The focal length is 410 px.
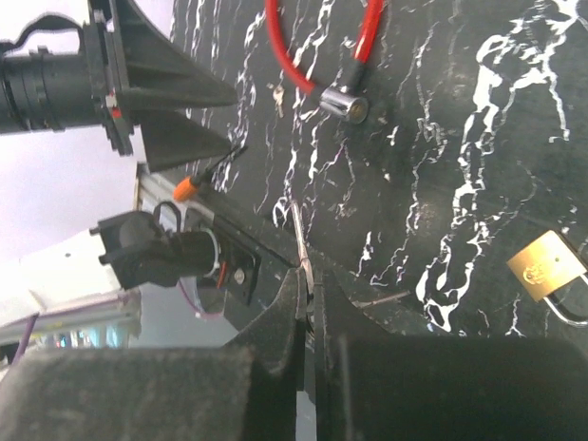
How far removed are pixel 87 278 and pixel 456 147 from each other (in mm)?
404

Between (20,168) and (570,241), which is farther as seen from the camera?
(20,168)

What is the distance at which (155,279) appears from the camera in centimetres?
50.3

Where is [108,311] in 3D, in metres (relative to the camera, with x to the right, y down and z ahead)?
(-0.366, 0.180, 0.835)

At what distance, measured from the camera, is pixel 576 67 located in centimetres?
23.9

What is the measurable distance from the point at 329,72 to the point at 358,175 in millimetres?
111

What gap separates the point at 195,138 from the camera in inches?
15.76

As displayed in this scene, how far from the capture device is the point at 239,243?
540 mm

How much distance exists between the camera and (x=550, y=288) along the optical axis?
0.24m

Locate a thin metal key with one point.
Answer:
[298,238]

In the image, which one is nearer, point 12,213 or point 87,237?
point 87,237

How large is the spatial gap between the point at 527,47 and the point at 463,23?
55 millimetres

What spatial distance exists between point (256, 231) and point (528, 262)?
0.33m

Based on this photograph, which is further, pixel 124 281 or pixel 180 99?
pixel 124 281

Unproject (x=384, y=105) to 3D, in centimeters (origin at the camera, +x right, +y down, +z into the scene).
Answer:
(7.9, -9.9, 35.4)

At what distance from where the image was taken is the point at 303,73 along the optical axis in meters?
0.43

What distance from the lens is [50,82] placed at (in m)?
0.30

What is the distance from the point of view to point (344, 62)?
1.276 feet
